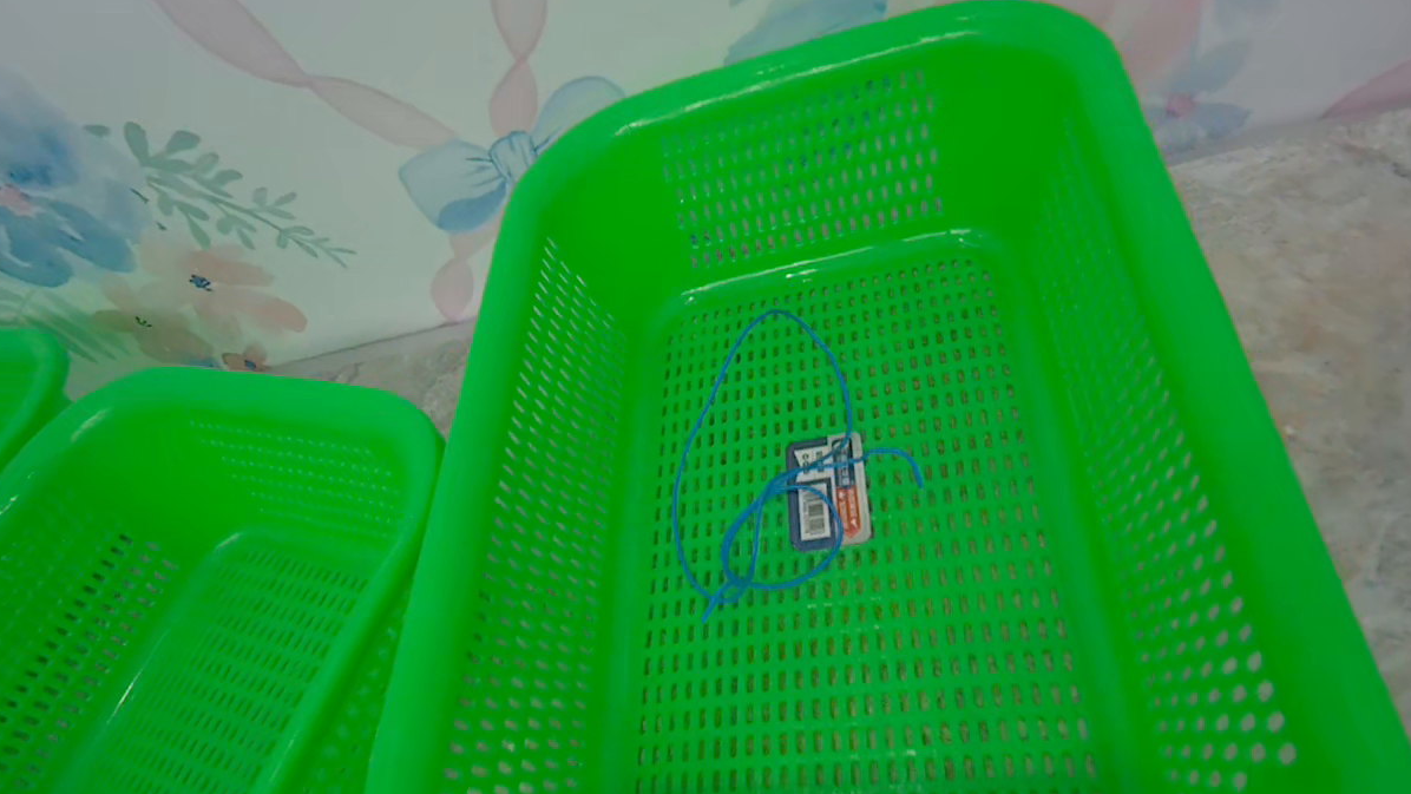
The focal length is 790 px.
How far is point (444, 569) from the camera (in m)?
0.280
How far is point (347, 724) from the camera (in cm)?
29.1
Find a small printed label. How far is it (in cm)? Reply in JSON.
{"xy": [841, 477], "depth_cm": 36.2}
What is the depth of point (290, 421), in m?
0.357
